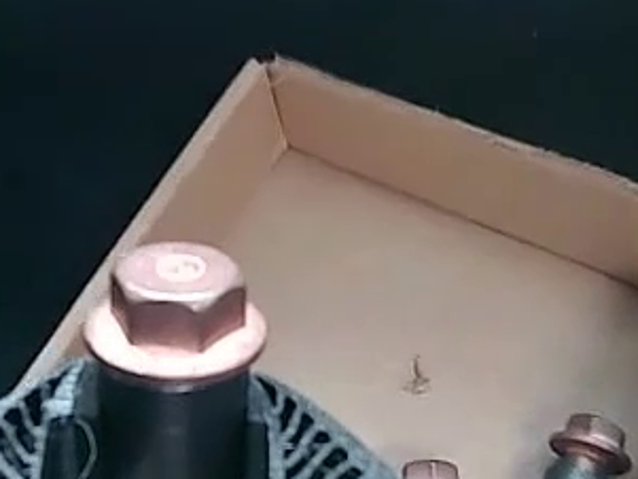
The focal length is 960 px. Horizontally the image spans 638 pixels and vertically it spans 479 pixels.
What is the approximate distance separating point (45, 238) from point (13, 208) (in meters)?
0.019

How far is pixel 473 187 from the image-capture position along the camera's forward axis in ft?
0.980

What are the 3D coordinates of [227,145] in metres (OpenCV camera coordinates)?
(-0.028, -0.030, 0.300)

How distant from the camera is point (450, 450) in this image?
0.919 ft

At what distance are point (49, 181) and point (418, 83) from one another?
13.8cm

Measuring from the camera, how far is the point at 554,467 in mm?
267

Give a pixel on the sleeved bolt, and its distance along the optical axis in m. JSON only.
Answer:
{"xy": [174, 469], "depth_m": 0.121}

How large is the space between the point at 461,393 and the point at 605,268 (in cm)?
5.7

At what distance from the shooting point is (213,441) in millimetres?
121

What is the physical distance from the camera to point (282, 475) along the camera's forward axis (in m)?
0.109

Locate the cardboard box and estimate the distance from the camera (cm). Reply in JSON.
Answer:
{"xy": [488, 164], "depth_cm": 28.9}

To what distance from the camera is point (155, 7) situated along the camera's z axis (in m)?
0.380

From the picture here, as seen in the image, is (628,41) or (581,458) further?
(628,41)

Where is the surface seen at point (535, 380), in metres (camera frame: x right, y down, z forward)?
(0.061, 0.041, 0.289)

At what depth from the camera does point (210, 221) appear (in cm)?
30.7

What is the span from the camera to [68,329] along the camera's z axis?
0.899 feet

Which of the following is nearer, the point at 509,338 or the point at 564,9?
the point at 509,338

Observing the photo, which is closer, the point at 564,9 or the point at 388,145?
the point at 388,145

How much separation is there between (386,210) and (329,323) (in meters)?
0.044
